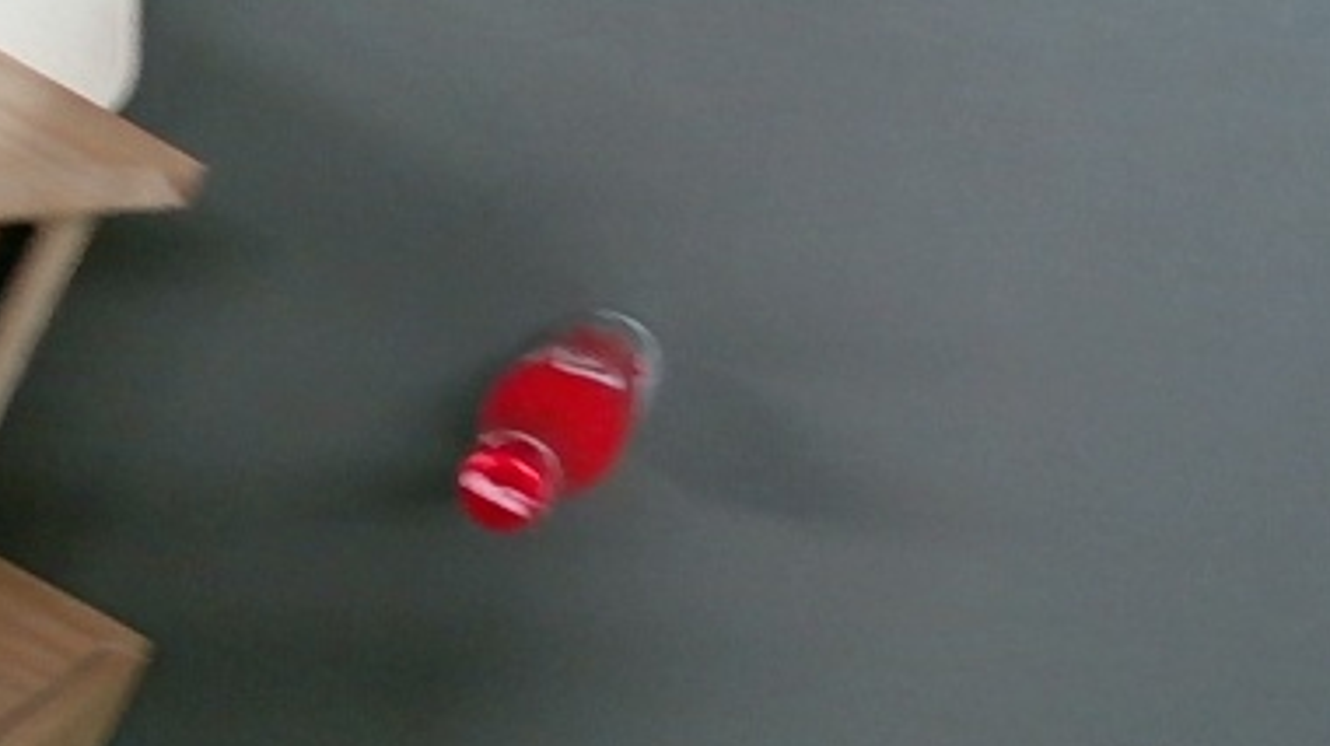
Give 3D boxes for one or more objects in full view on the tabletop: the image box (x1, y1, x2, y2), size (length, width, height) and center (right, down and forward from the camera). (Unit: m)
red bottle: [458, 312, 662, 532], [0.051, 0.045, 0.182], [-0.033, 0.009, 0.528] m

